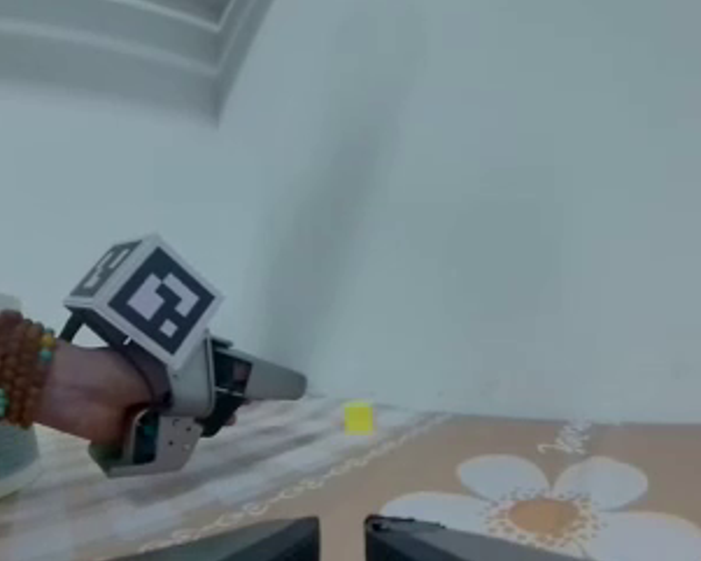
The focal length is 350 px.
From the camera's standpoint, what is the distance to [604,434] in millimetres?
259

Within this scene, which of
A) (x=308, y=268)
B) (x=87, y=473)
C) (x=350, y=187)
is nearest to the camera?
(x=87, y=473)

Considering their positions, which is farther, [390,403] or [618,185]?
[390,403]

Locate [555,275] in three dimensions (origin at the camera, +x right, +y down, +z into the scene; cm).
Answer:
(21.6, -1.0, 34.8)

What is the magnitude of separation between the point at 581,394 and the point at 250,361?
0.327m

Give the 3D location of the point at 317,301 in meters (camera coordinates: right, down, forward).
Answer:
(-0.055, 0.035, 0.594)

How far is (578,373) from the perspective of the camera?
1.055 ft

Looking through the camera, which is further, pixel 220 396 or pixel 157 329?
pixel 220 396

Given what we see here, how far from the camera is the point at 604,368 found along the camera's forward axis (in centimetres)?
30.5

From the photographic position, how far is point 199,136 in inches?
34.06

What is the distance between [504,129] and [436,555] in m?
0.437

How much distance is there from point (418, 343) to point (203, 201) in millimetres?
657

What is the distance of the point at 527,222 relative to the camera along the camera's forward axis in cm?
37.2

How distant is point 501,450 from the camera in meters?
0.263

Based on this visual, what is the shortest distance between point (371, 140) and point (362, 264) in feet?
0.618

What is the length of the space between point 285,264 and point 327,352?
0.195 metres

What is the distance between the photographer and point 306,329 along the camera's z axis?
61.3 cm

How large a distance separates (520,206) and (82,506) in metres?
0.507

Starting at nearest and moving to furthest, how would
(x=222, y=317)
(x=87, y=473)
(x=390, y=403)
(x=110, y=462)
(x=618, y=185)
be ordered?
1. (x=110, y=462)
2. (x=87, y=473)
3. (x=618, y=185)
4. (x=390, y=403)
5. (x=222, y=317)

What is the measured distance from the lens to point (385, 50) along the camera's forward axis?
52.1 cm

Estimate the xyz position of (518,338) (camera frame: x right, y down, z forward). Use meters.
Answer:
(0.187, 0.060, 0.369)

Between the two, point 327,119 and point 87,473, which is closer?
point 87,473

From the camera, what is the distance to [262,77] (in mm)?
760
